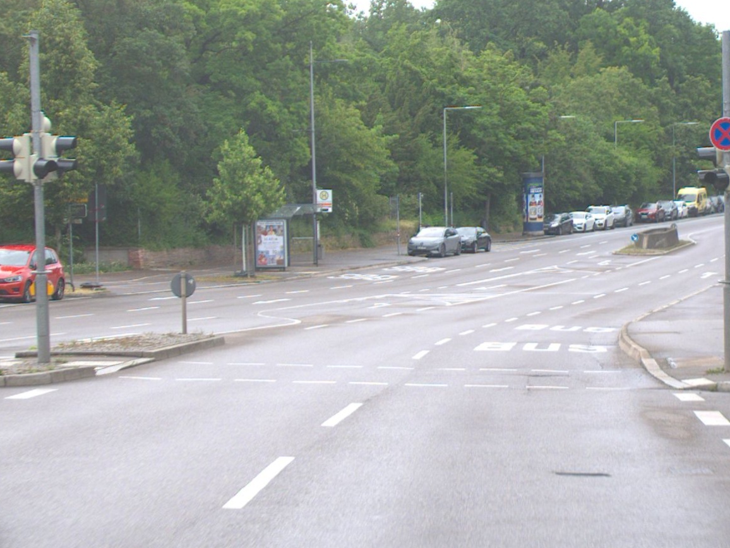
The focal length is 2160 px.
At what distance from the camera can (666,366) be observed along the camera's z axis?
1142 inches

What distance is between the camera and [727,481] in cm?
1432

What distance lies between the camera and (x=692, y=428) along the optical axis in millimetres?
18612

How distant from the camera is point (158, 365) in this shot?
93.4 ft

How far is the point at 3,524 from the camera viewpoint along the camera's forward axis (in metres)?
12.1

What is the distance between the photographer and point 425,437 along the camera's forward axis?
17.9 m

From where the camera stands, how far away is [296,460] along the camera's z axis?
619 inches

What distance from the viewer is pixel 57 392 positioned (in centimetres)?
2337

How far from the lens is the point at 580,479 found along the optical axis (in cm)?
1465

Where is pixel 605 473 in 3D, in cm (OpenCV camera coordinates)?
(168, 138, 1501)
